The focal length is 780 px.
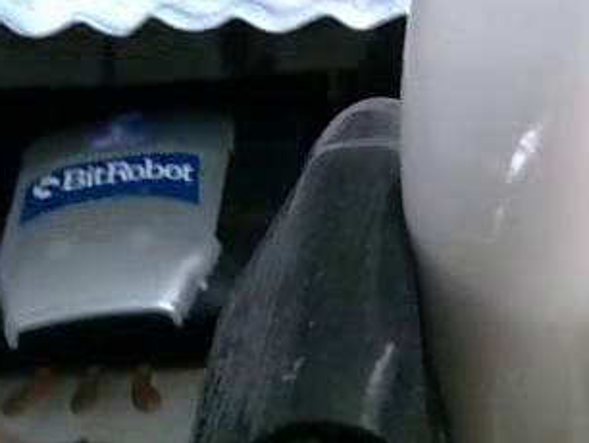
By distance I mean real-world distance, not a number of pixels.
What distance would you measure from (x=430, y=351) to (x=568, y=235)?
0.017 metres

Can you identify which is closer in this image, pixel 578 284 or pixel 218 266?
pixel 578 284

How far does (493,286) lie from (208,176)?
2.023 ft

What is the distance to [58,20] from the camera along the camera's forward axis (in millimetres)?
541

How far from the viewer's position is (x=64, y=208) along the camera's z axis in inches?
25.49

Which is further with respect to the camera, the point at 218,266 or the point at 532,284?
the point at 218,266

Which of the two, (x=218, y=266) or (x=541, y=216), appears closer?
(x=541, y=216)

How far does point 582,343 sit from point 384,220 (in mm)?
19

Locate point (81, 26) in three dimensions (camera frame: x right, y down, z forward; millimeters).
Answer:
(-144, -135, 553)

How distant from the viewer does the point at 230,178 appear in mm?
686

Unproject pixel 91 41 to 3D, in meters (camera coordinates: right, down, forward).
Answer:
(-0.139, -0.126, 0.560)

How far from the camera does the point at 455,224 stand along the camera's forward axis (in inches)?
2.36

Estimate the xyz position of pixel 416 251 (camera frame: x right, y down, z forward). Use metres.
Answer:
(0.010, 0.002, 0.064)

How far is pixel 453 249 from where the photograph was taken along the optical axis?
0.061 meters

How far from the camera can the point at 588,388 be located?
63 mm

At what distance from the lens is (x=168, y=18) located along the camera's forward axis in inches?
21.00

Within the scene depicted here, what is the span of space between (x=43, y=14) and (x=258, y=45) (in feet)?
0.469

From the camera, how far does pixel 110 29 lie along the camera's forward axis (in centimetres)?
54.2

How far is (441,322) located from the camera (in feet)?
0.211
